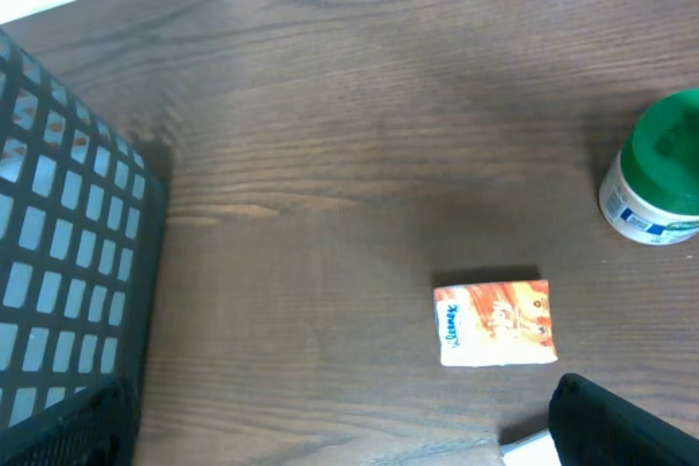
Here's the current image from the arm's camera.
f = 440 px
Operator: how much do we shift the wrist sideways to center the fingers on the orange packet at (494, 325)
[1] 99 mm right
[2] 99 mm left
Robot: [1] 99 mm right
Operator: Looking down the gripper's axis, how far ahead of the tips is the orange packet at (494, 325)?
[1] 750 mm
[2] 72 mm
[3] 158 mm
[4] 344 mm
Robot: [3] 158 mm
